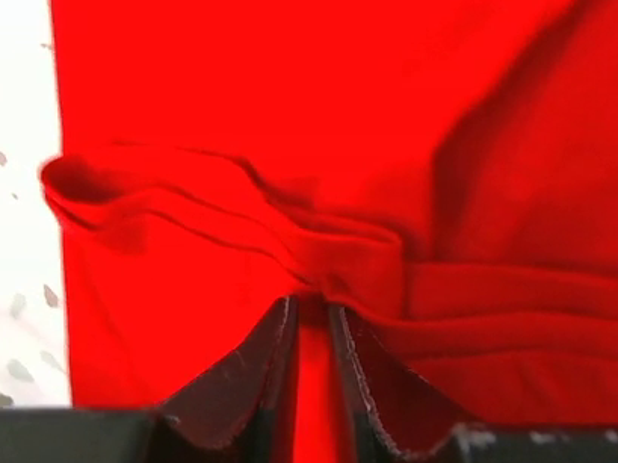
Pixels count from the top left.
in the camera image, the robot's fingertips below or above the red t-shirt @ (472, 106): below
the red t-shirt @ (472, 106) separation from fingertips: 6.2cm
